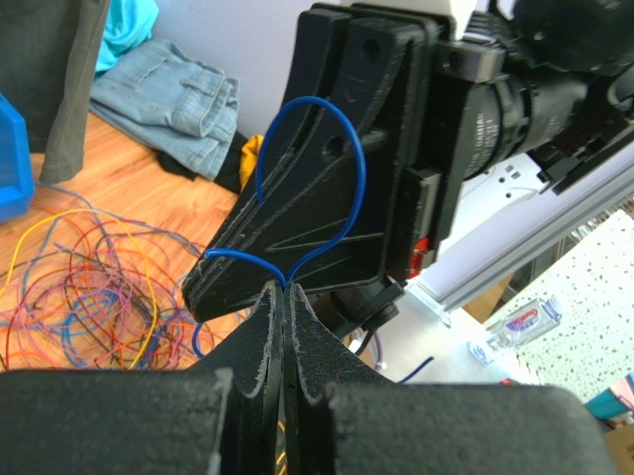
* **shallower of point (1, 241) and point (514, 167):** point (1, 241)
* **point (222, 84) depth from viewpoint:** 704 millimeters
* **farther from viewpoint point (207, 281) vs point (228, 324):** point (228, 324)
* **camera range to point (459, 252):** 824 millimeters
* **depth to point (22, 106):** 408 millimeters
* **d(point (228, 324), point (514, 167)):** 360 millimeters
* **distance between point (222, 84) and point (207, 281):** 624 millimeters
